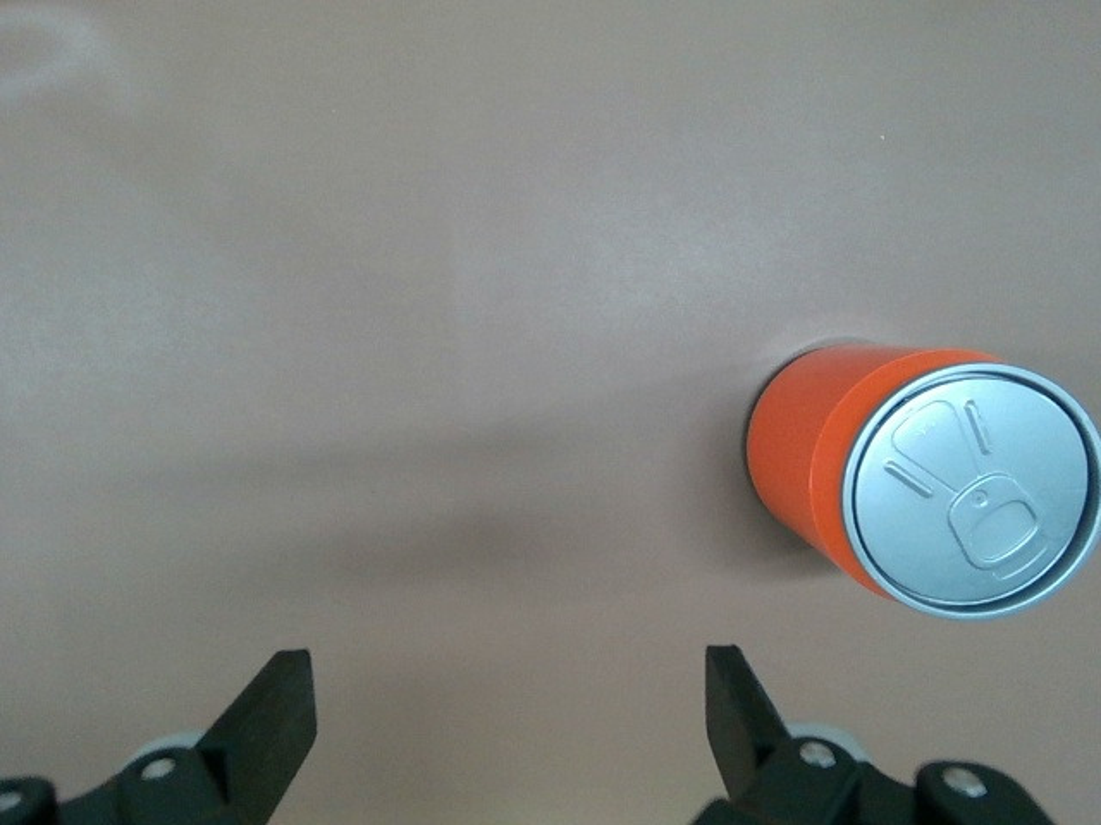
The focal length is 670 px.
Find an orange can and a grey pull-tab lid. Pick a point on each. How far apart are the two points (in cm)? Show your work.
Orange can: pixel (938, 471), depth ≈ 41.6 cm
Grey pull-tab lid: pixel (972, 471), depth ≈ 41.6 cm
Difference in the image plane ≈ 2.2 cm
Depth difference = 41.6 - 41.6 = 0.0 cm
Total distance = sqrt(difference in the image plane^2 + depth difference^2) = sqrt(2.2^2 + 0.0^2) = 2.2 cm
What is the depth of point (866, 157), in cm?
57.8
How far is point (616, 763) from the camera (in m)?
0.66
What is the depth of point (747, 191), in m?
0.58
